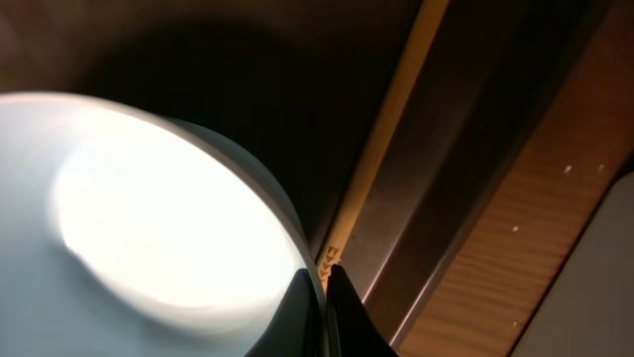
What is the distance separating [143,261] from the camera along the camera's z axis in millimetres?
130

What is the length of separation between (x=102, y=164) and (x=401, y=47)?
0.375ft

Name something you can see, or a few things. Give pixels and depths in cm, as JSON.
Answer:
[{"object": "bowl", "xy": [150, 218], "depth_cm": 12.4}]

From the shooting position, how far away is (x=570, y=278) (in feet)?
0.441

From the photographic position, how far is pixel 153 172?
117mm

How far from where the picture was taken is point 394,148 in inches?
4.68

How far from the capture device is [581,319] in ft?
0.419

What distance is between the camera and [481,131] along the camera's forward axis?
0.117 meters

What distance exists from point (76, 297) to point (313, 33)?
5.44 inches

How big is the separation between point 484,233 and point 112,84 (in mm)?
152

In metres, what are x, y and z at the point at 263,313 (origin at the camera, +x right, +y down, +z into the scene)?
(-0.021, 0.056, 0.131)

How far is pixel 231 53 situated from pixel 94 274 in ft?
0.350

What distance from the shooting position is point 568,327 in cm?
13.2

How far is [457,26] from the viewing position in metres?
0.106

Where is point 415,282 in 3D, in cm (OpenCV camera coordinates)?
(4.3, 4.5, 13.7)

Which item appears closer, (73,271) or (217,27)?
(217,27)

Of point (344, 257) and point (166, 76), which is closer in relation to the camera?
point (166, 76)
